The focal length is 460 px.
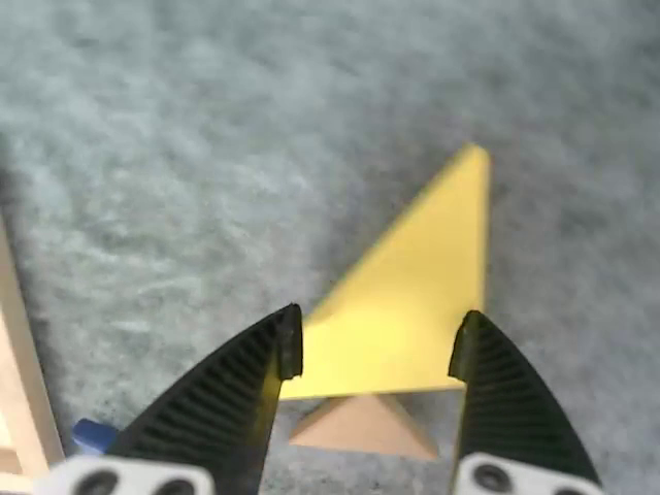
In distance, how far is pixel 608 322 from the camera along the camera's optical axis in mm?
136

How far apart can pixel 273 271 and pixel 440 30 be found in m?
0.074

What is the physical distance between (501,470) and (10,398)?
0.143 meters

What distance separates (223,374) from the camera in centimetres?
9.6

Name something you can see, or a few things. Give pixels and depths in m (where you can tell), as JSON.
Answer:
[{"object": "yellow triangle", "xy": [413, 299]}, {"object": "tan triangle", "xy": [361, 425], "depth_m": 0.152}]

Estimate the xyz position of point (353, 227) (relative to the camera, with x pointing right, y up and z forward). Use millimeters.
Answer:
(3, 6, 126)

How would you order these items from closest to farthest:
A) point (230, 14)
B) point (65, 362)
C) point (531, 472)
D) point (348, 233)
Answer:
point (531, 472), point (230, 14), point (348, 233), point (65, 362)

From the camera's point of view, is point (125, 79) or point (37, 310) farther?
point (37, 310)

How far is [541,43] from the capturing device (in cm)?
10.5

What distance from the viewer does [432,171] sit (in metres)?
0.118

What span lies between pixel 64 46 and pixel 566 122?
11.9 cm

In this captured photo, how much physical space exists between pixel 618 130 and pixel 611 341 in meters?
0.064

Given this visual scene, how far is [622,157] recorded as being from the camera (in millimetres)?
115

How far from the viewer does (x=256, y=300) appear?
0.137m

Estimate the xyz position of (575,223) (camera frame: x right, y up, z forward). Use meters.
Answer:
(0.062, 0.007, 0.123)

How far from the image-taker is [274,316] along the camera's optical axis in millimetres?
114

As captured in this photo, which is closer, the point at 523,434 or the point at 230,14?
the point at 523,434

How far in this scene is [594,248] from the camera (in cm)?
12.6
